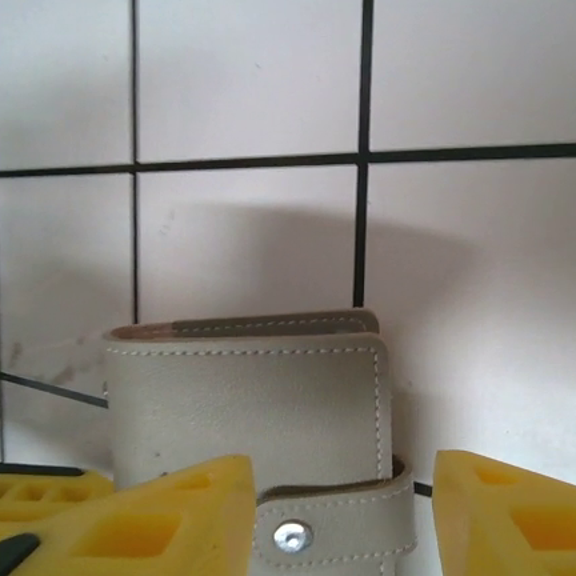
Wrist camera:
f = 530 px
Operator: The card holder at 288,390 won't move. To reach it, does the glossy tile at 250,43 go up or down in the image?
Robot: down
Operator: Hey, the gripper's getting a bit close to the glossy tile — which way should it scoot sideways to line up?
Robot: left
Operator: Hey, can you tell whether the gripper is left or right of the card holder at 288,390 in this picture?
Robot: right
